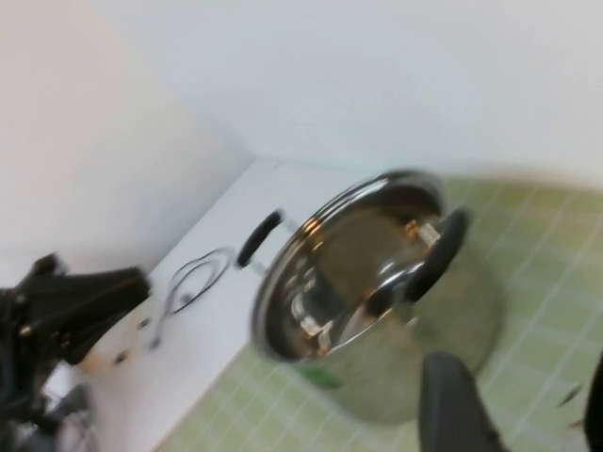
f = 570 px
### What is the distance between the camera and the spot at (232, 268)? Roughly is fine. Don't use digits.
One hundred six centimetres.

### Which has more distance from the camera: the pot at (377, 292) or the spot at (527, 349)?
The pot at (377, 292).

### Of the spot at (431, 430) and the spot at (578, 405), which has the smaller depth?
The spot at (431, 430).

